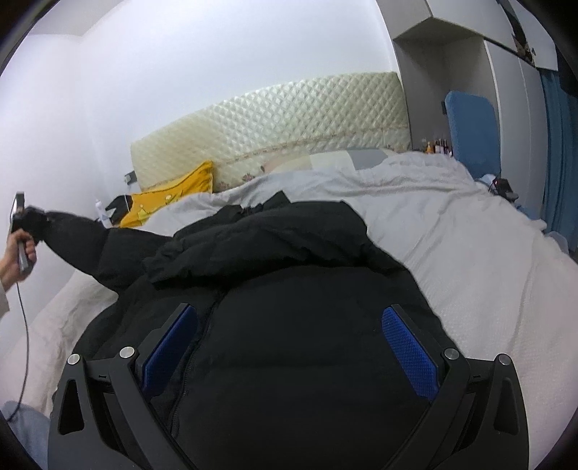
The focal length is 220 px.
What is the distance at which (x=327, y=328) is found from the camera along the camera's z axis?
0.753 ft

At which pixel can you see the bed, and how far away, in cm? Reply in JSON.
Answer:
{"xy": [469, 260], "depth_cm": 29.9}

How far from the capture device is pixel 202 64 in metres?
0.936

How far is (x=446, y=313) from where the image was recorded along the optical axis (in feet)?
0.767

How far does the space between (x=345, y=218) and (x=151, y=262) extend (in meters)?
0.378

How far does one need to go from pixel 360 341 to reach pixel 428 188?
571mm

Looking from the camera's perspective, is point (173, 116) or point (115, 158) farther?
point (115, 158)

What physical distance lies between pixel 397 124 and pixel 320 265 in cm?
111.1

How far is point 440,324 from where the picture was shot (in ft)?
0.655

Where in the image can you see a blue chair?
(469, 133)

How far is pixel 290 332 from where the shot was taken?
228 mm

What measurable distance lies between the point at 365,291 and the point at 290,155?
93.8cm

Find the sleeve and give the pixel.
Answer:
[94, 238]

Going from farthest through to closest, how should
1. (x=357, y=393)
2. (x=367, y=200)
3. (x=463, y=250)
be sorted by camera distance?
(x=367, y=200), (x=463, y=250), (x=357, y=393)

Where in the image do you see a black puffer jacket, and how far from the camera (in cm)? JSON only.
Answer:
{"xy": [289, 307], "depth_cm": 26.7}

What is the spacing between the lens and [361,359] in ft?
0.600

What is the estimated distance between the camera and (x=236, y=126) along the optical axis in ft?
3.509

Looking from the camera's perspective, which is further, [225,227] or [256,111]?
[256,111]

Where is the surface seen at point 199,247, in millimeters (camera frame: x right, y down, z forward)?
(-153, 9, 367)

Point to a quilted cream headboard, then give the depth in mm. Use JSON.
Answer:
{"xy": [275, 123], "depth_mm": 1055}

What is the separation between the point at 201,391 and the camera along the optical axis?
16.2 cm

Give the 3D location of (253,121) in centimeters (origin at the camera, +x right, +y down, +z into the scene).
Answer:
(-18.5, -64.9, 105.7)
